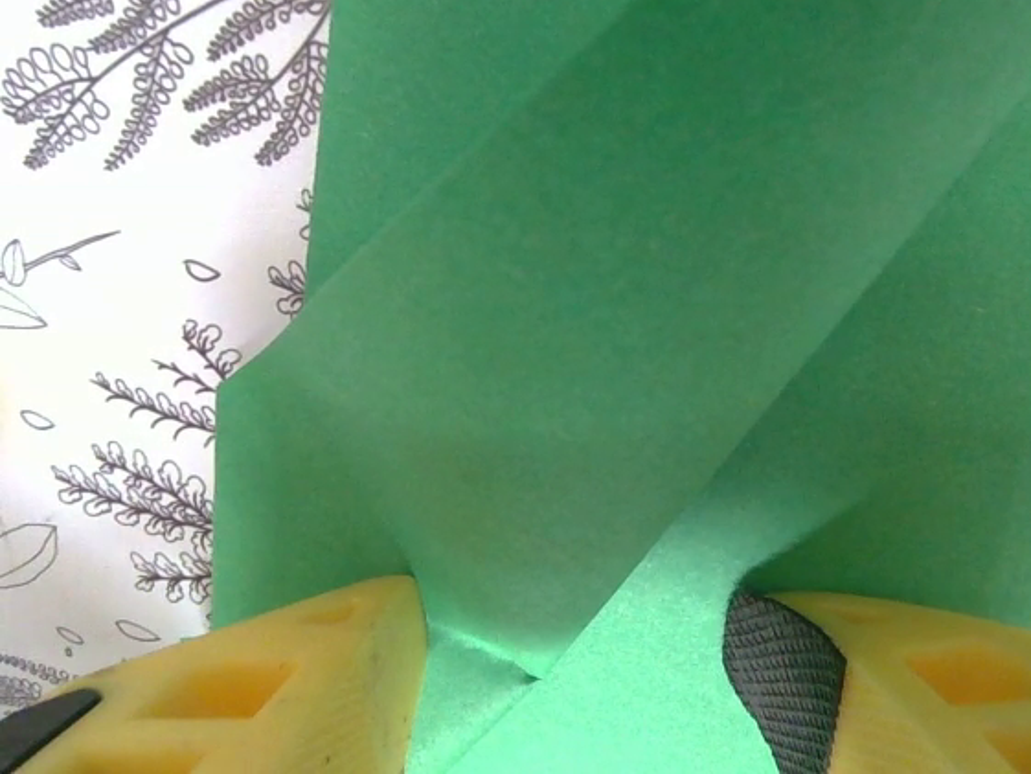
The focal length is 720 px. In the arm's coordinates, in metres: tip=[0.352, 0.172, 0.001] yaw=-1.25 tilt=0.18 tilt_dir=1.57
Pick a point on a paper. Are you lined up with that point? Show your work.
Paper: pixel (699, 260)
Going straight down, the gripper lands at: (602, 605)
Offset right in the image ≈ 0.011 m
Offset up in the image ≈ 0.048 m
Image right, in the arm's axes = (cos(yaw), sin(yaw)) = (cos(-1.25), sin(-1.25)) = (0.315, -0.949)
Image up, in the arm's axes = (-sin(yaw), cos(yaw)) = (0.949, 0.315)
Move = offset right · image right + offset up · image up = 0.011 · (0.315, -0.949) + 0.048 · (0.949, 0.315) = (0.049, 0.005) m
New position = tip + move = (0.352, 0.172) + (0.049, 0.005) = (0.401, 0.177) m
Distance to move = √(0.049² + 0.005²) = 0.049 m
Lined up (within 0.02 m)? 0.049 ≥ 0.02, so no
